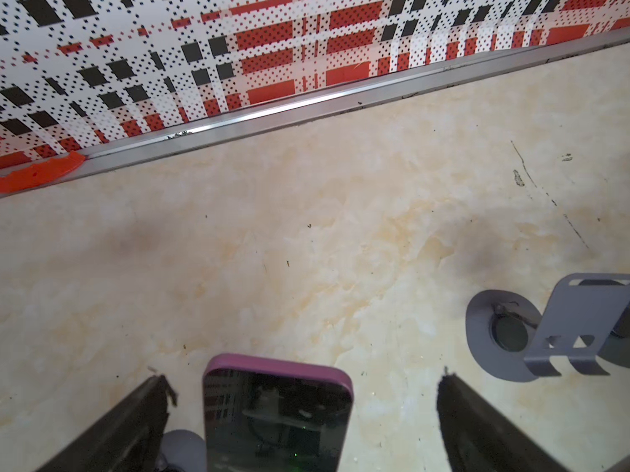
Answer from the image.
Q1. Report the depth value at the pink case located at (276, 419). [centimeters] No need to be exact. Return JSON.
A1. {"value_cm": 14}

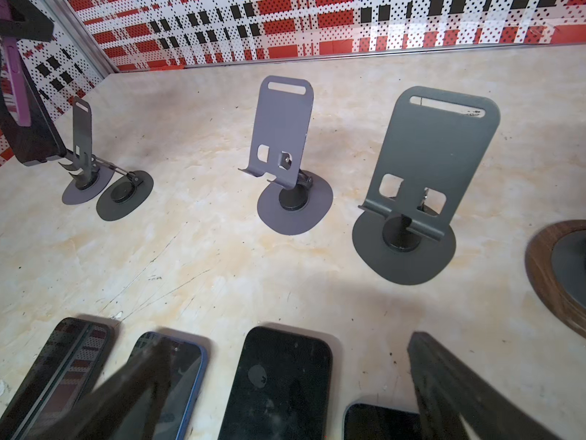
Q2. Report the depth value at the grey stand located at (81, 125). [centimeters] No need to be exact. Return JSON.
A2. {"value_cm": 28}

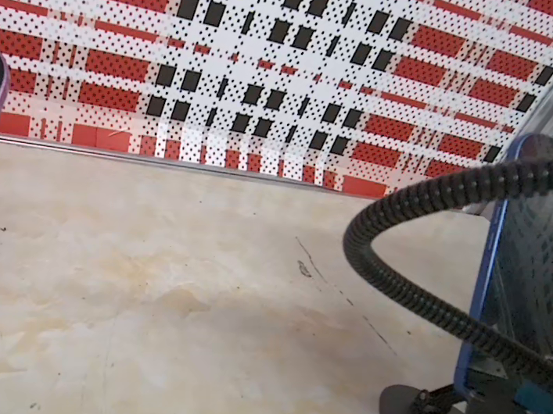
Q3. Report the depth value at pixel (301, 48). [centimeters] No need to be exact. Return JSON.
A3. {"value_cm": 64}

